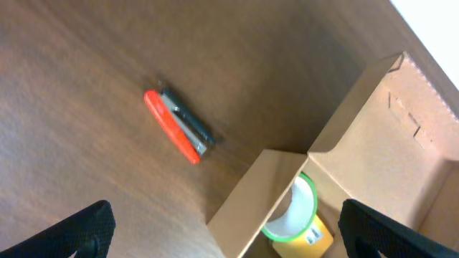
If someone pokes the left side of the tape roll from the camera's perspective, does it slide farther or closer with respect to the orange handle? farther
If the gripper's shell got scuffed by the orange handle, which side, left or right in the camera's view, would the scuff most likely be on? left
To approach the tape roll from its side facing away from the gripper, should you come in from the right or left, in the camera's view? right
